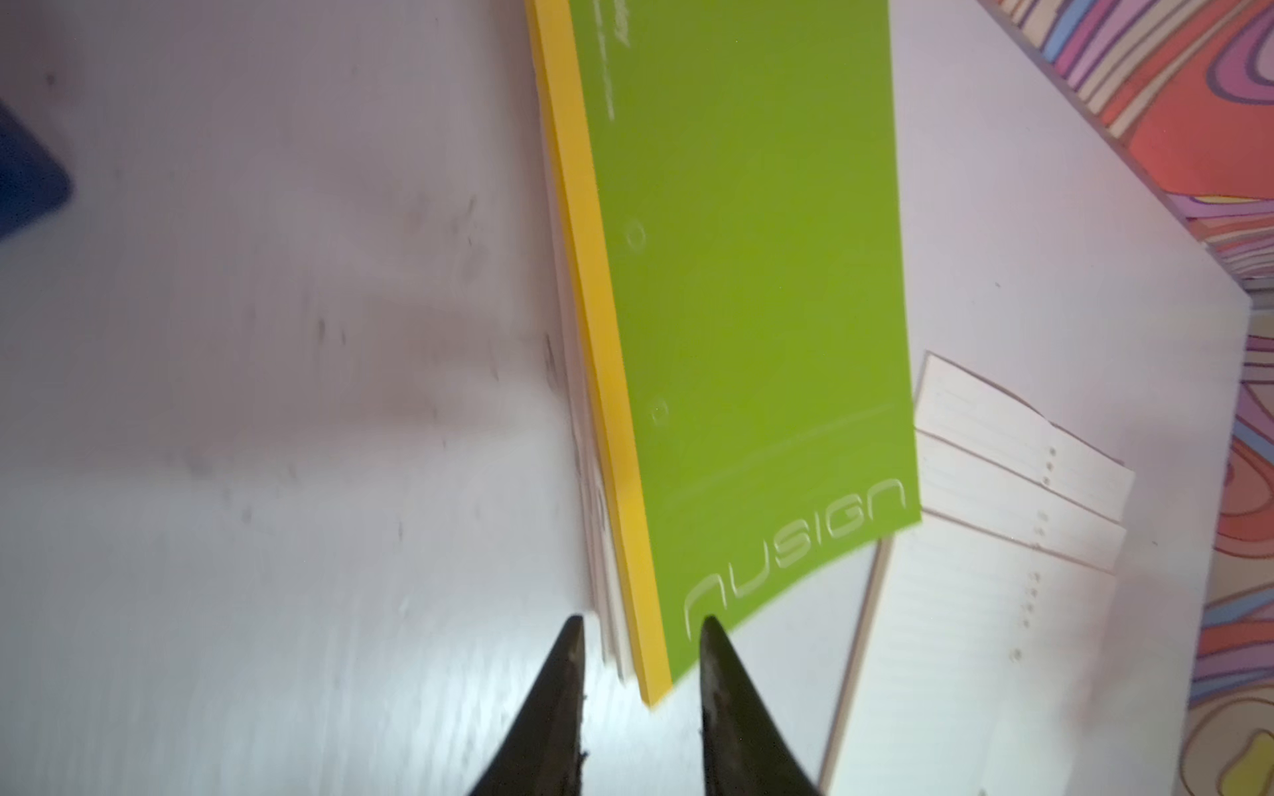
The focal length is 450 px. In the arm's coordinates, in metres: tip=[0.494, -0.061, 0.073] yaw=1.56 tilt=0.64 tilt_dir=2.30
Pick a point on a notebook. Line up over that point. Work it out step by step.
Notebook: pixel (718, 117)
Where the gripper would land: (557, 548)
Offset right in the picture ≈ 0.046 m
Offset up in the picture ≈ 0.128 m
Picture right, in the arm's axes = (cos(yaw), sin(yaw)) = (cos(1.56), sin(1.56)) = (0.011, 1.000)
Picture up, in the arm's axes = (-sin(yaw), cos(yaw)) = (-1.000, 0.011)
Move = offset right · picture right + offset up · picture up = 0.046 · (0.011, 1.000) + 0.128 · (-1.000, 0.011) = (-0.127, 0.047) m
Goal = tip + move = (0.494, -0.061) + (-0.127, 0.047) = (0.367, -0.014) m
Distance to move = √((-0.127)² + 0.047²) = 0.135 m
Lined up before the move (within 0.02 m)? 0.135 ≥ 0.02, so no
